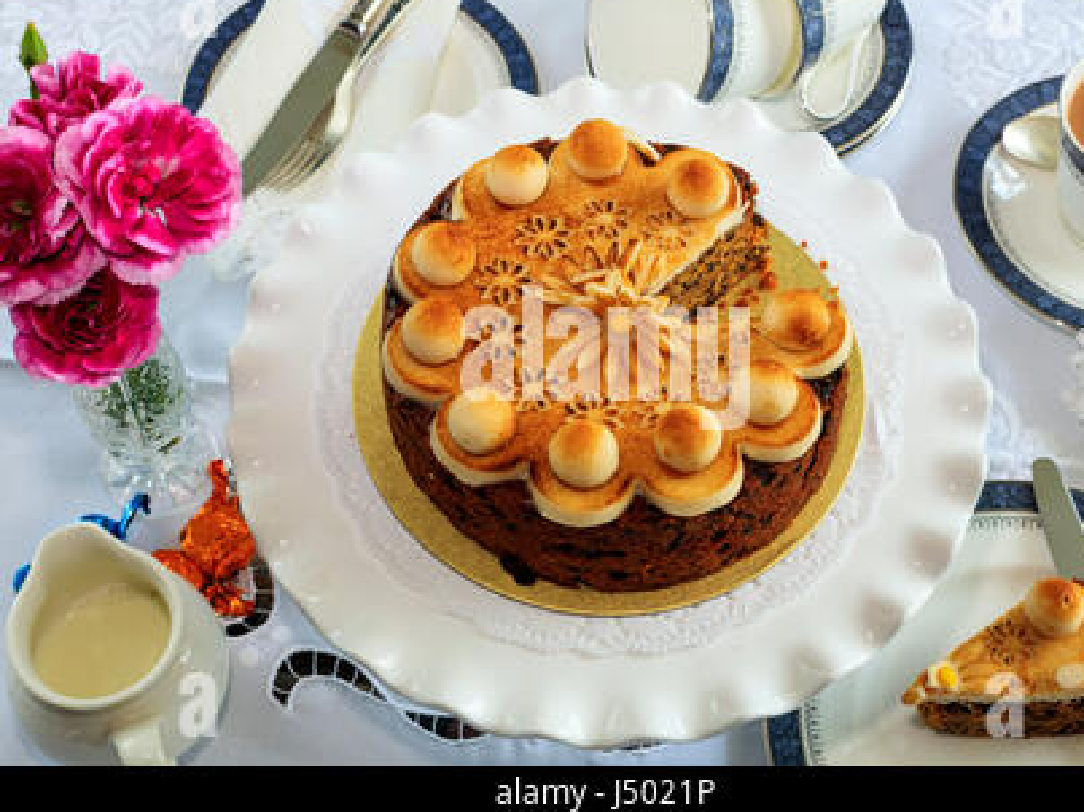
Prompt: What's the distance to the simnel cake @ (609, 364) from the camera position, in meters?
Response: 0.784 metres.

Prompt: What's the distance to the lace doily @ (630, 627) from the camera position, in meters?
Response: 0.792 metres.

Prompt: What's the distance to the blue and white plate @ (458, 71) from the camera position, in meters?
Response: 0.954 metres.

